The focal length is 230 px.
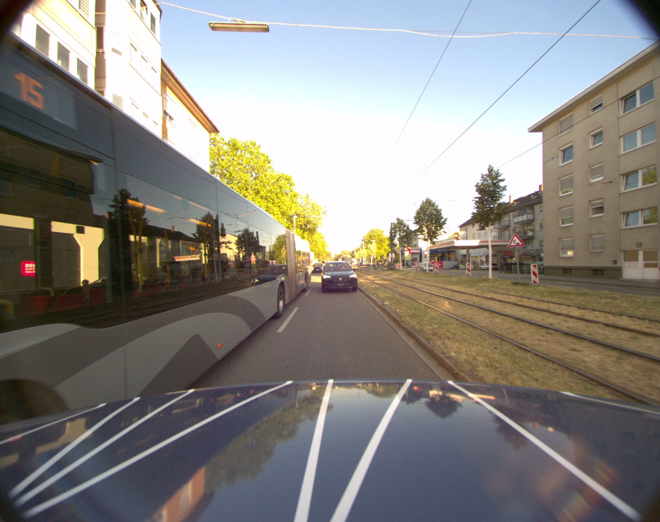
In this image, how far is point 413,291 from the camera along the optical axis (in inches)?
484

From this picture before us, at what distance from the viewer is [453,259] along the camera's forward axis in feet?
246

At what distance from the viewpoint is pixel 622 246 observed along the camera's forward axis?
53.9ft

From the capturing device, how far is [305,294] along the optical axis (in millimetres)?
12374

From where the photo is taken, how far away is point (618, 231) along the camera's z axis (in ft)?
54.5

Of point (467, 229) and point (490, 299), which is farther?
point (467, 229)

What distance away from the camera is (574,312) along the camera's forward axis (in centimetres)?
706

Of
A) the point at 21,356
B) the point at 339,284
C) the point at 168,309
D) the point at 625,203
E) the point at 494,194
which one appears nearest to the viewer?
the point at 21,356

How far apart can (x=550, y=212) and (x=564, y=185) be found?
7.99 feet

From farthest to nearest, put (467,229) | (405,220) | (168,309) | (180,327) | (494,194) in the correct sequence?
(467,229)
(405,220)
(494,194)
(168,309)
(180,327)

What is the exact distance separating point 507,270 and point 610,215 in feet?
39.4

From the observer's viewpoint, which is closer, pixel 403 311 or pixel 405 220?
pixel 403 311

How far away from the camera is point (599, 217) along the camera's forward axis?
17741mm

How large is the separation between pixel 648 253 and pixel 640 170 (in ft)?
19.0

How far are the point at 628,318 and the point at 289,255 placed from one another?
393 inches

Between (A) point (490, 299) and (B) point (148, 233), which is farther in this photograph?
(A) point (490, 299)

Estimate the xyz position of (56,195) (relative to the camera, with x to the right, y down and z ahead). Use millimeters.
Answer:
(-3370, -832, 2841)

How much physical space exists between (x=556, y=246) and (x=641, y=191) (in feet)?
21.7

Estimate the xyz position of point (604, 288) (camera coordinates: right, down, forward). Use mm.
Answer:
(15502, 1402, 13131)

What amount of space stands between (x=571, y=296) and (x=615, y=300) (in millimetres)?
1214

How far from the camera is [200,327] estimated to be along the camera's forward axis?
9.02 feet

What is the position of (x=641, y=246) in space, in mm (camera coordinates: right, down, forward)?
(20596, -1129, 15418)

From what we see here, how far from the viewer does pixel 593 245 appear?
1826cm
